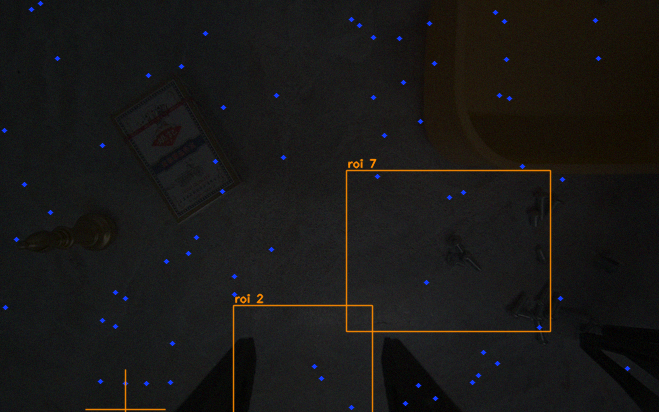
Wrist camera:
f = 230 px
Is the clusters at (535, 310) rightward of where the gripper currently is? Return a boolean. true
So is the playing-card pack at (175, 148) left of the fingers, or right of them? With the gripper as reference, the playing-card pack at (175, 148) sits to the left.
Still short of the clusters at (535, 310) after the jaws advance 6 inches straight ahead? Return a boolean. false
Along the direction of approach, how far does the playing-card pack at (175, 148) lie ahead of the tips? To be level with the playing-card pack at (175, 148), the gripper must still advance 4.4 inches.
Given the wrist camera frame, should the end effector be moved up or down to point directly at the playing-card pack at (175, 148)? Aiming the end effector at the playing-card pack at (175, 148) requires, in the camera image, a move up.
